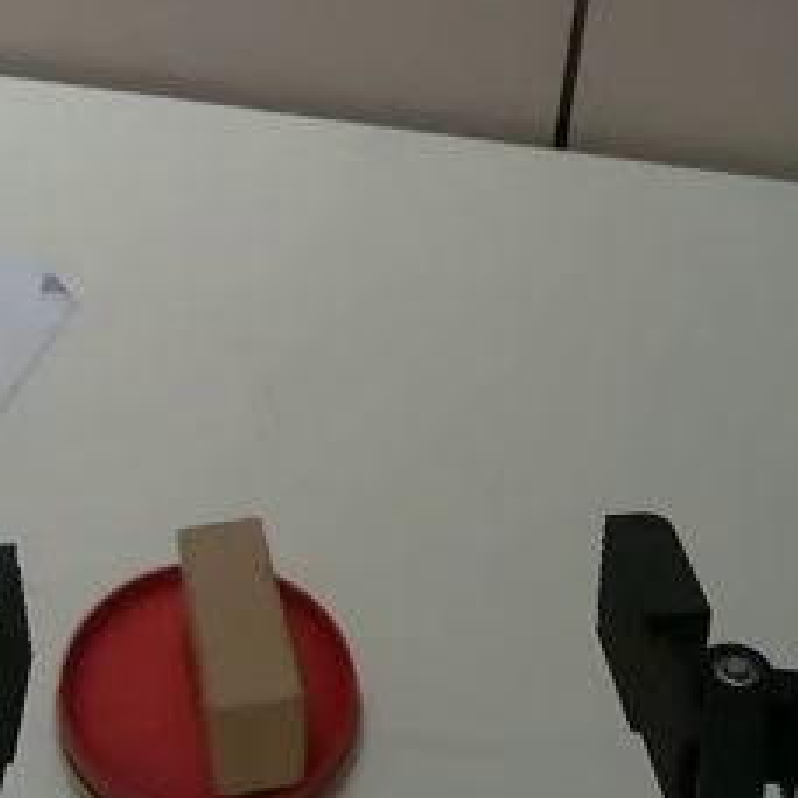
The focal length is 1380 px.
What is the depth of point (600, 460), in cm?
36.7
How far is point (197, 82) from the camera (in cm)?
52.1
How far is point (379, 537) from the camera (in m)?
0.345
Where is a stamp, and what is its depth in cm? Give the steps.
Location: (243, 652)
Endpoints: (226, 524), (267, 794)
Size in the image = √((267 - 226)² + (794 - 524)²) = 273 px
Physical size ≈ 5.3 cm
Depth = focal length · physical size / size in the image = 1380 · 5.3 / 273 = 26.8 cm
